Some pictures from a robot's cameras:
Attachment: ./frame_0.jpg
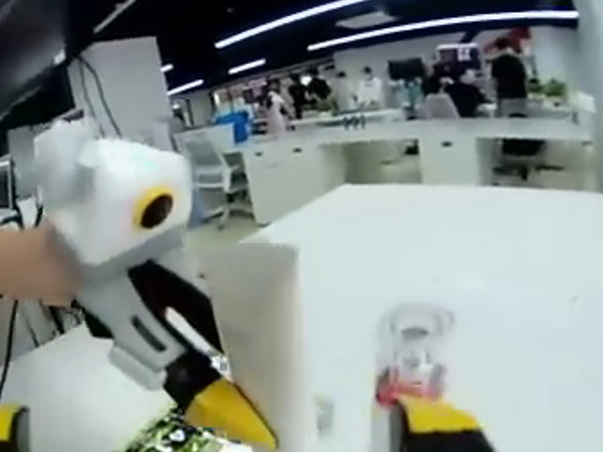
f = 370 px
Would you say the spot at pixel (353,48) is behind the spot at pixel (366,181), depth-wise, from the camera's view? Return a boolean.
true

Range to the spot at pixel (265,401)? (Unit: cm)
17 cm

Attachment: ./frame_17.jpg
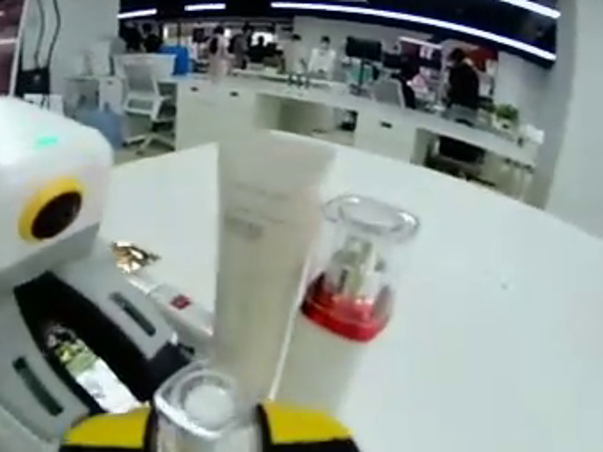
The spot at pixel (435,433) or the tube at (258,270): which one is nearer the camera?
the tube at (258,270)

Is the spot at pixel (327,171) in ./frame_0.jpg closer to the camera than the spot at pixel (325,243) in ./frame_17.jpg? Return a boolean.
false

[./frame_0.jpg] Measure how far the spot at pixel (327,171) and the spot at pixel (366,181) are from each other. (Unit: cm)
63 cm

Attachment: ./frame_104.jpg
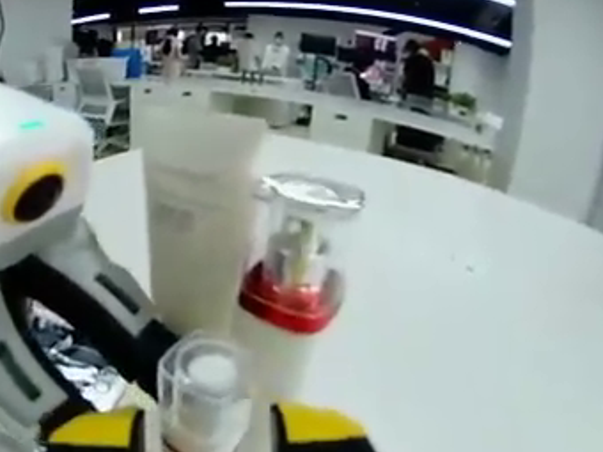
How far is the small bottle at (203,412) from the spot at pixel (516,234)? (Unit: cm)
72 cm

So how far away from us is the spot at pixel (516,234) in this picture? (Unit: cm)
65 cm

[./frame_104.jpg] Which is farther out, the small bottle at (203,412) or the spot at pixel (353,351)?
the spot at pixel (353,351)

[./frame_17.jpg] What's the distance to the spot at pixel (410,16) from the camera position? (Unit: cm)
482 cm

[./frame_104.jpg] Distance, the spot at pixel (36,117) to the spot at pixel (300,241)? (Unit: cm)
10 cm

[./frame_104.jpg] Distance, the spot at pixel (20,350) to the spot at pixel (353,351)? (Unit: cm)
25 cm

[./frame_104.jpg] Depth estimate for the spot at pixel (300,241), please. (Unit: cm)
13 cm

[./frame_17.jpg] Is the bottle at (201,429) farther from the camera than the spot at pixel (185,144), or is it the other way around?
the spot at pixel (185,144)

